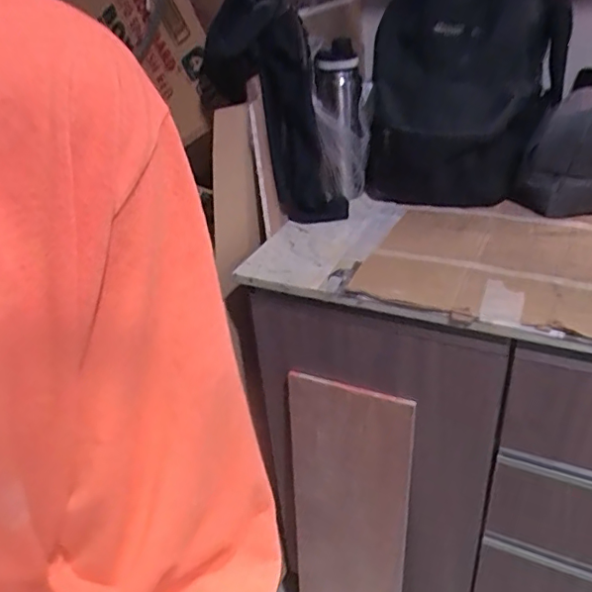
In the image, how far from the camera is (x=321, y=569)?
1.019 metres

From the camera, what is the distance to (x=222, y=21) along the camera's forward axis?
2.685ft

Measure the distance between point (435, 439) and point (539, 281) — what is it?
0.942 feet

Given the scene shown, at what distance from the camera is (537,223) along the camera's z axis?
33.06 inches

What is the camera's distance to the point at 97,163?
18.1cm

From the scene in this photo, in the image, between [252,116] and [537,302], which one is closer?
[537,302]

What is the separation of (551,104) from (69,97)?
759 mm

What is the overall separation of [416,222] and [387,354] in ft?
0.795

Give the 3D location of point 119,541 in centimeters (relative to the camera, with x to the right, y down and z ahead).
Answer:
(-7.3, 10.1, 23.0)

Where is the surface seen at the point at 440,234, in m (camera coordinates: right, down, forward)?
(0.226, -0.097, 0.875)

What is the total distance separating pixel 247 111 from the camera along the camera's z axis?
2.688 feet

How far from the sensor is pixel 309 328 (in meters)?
0.839

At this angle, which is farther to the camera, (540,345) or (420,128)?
(420,128)

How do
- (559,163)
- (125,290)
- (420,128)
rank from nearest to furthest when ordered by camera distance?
(125,290), (559,163), (420,128)

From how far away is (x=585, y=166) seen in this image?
2.497ft

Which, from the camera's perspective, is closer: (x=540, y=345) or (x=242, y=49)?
(x=540, y=345)

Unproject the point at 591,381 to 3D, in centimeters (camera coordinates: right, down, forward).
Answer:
(36.3, 10.5, 68.7)

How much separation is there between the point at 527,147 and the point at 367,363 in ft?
1.272

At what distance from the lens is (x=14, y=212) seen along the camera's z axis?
0.176m

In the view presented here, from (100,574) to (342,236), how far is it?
27.44 inches

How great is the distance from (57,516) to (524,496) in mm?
774

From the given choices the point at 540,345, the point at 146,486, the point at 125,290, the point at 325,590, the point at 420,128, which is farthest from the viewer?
the point at 325,590

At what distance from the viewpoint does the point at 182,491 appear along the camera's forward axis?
23.2 cm
